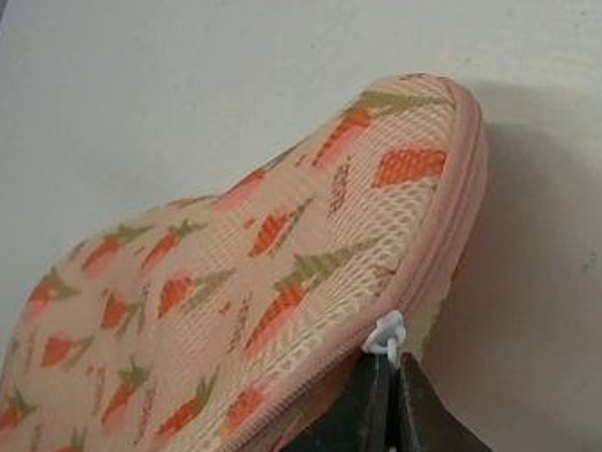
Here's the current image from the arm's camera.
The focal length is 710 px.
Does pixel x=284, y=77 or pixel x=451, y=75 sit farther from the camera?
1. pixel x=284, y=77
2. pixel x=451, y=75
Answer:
1
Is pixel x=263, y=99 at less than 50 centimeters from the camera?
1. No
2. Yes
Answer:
2
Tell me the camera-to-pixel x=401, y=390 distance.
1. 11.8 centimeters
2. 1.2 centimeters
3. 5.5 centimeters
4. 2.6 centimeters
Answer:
1
